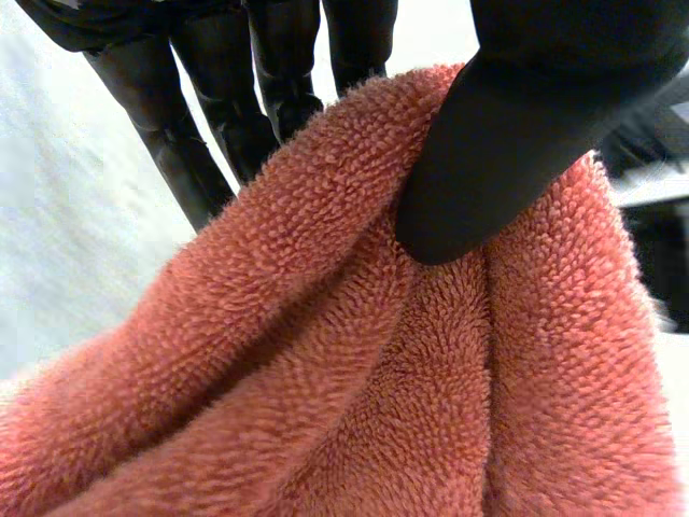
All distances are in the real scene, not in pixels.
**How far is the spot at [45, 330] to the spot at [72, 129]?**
261mm

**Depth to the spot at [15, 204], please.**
510mm

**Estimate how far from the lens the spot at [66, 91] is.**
549mm

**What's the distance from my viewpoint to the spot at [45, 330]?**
521mm

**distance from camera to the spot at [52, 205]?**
532mm

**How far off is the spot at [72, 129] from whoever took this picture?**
550mm

